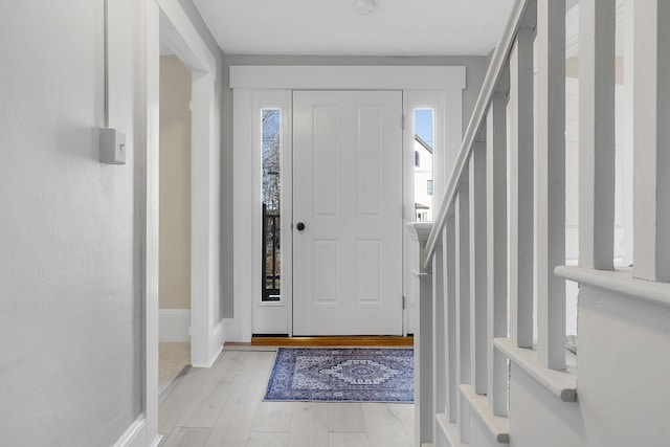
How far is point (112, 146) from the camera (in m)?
1.53
